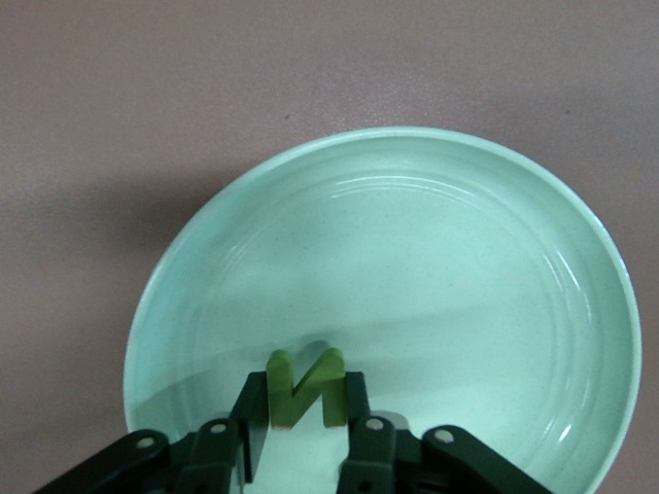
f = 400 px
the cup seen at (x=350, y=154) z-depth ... Cup not visible
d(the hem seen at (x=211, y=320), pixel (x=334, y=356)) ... Hem not visible
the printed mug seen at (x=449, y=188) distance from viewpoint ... Not in this picture
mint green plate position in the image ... (x=463, y=267)
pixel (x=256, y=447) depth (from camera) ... 14 cm
